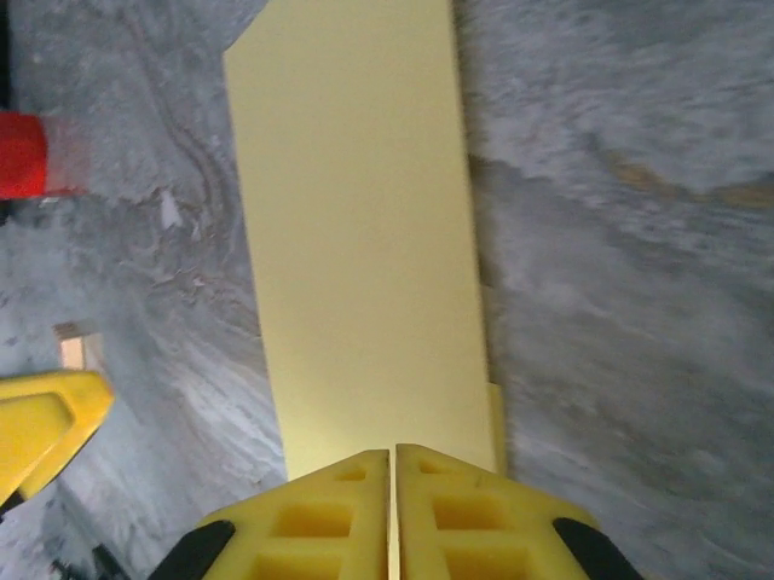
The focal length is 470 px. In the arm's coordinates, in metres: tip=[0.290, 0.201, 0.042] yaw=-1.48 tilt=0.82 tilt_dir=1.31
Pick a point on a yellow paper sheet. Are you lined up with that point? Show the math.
Yellow paper sheet: at (357, 242)
Going straight down, the gripper lands at: (474, 423)
Offset right in the image ≈ -0.038 m
Offset up in the image ≈ 0.041 m
Image right, in the arm's axes = (cos(yaw), sin(yaw)) = (cos(-1.48), sin(-1.48)) = (0.091, -0.996)
Image up, in the arm's axes = (-sin(yaw), cos(yaw)) = (0.996, 0.091)
Move = offset right × image right + offset up × image up = -0.038 × (0.091, -0.996) + 0.041 × (0.996, 0.091) = (0.037, 0.042) m
Target = tip + move = (0.290, 0.201) + (0.037, 0.042) = (0.327, 0.243) m
Length of the move = √(0.037² + 0.042²) = 0.056 m
Lined up (within 0.02 m)? 0.056 ≥ 0.02, so no
